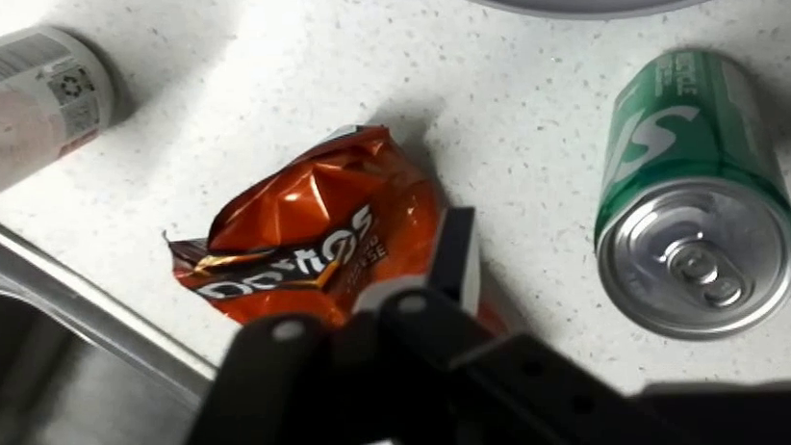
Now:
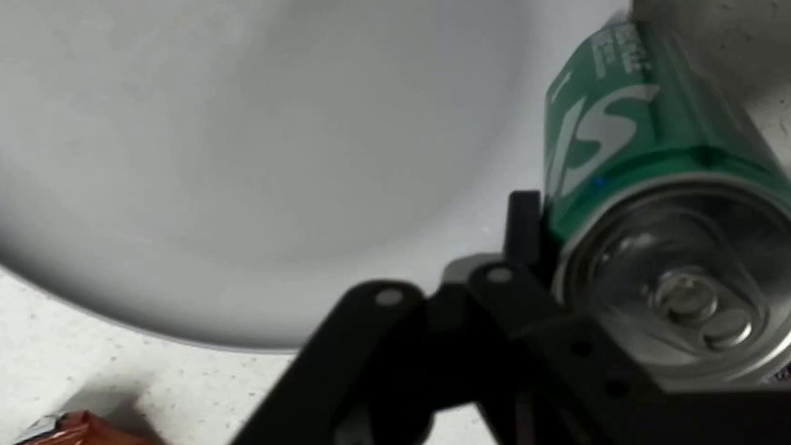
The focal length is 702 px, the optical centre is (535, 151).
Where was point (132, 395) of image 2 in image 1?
[420, 126]
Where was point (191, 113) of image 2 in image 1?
out of view
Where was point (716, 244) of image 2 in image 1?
moved
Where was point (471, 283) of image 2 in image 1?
on the gripper
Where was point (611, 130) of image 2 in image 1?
moved
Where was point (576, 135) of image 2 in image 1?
moved
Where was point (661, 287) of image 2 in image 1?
moved
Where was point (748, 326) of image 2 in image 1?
moved
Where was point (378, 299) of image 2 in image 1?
on the gripper
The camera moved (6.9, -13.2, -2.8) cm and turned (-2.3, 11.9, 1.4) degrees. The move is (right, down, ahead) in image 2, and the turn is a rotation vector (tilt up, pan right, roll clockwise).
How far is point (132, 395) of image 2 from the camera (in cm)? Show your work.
In image 1: (420, 126)
Lens distortion: small
Corrected for the turn = (420, 126) rotated by (2.3, -11.9, -1.4) degrees = (261, 100)
Parallax in y = 100 − 395 = -295 px
Pixels from centre = 100 − 151 = -51 px
Depth = (focal length × move down − pixels from centre × move ahead) / parallax = (702 × (-13.2) − (-51) × (-2.8)) / (-295) = (-9266.4 − 142.8) / (-295) = -9409.2 / (-295) = 31.9 cm
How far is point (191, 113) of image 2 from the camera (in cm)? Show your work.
In image 1: out of view, so can't triangulate
Depth ≈ 24.9 cm
